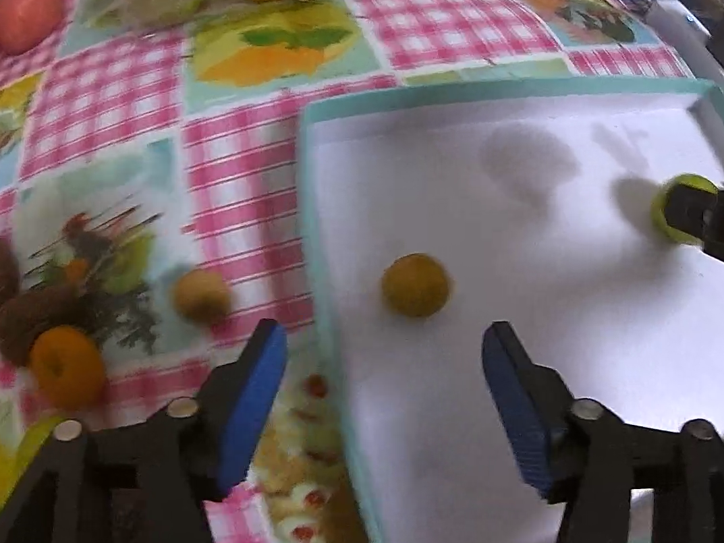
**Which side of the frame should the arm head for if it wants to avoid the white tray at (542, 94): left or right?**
Left

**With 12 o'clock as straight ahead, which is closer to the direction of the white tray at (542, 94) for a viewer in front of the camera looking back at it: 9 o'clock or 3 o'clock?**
9 o'clock

